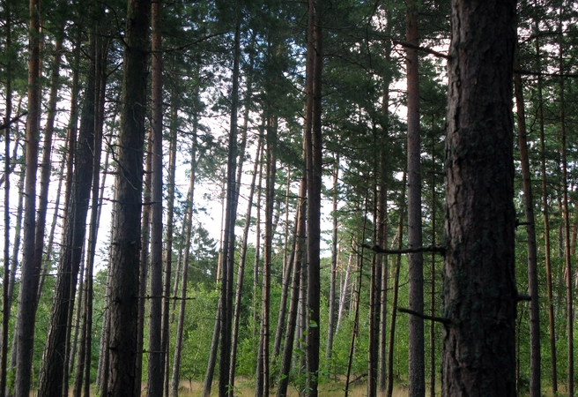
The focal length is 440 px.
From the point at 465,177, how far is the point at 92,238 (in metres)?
5.83

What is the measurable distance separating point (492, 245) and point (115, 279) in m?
4.35

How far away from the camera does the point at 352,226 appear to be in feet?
53.6

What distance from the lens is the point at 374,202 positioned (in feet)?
29.1

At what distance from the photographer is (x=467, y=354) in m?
2.49

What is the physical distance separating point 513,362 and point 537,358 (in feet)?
26.3

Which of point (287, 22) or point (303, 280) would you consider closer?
point (287, 22)

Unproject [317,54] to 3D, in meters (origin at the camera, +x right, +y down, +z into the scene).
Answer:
(0.59, -2.98, 9.12)

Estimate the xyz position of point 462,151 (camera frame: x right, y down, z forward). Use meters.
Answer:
(1.05, -0.29, 2.69)

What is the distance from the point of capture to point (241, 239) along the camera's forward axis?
1689cm

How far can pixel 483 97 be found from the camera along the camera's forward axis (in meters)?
2.70

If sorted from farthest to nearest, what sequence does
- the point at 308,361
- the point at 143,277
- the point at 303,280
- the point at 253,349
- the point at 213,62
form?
the point at 253,349 → the point at 303,280 → the point at 143,277 → the point at 213,62 → the point at 308,361

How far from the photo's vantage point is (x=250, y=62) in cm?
984

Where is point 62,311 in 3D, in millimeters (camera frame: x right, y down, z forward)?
(-4059, 2025, 7898)

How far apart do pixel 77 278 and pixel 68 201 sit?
275 centimetres

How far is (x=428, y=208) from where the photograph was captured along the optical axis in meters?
14.0

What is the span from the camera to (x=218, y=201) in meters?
21.3

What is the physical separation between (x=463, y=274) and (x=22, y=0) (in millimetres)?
9159

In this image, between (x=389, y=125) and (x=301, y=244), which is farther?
(x=301, y=244)

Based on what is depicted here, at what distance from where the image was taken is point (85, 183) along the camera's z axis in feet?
27.7

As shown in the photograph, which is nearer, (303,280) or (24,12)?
(24,12)

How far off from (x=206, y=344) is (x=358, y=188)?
621 inches

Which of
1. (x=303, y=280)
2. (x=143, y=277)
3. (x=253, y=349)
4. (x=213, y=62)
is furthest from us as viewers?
(x=253, y=349)
